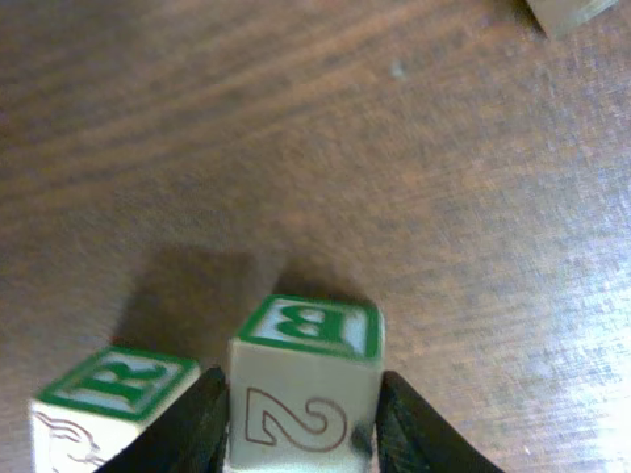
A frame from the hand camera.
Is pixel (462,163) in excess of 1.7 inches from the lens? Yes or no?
Yes
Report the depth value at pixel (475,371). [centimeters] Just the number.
10.8
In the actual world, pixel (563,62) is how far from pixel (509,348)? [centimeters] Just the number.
6.6
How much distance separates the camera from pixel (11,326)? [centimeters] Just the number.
12.8
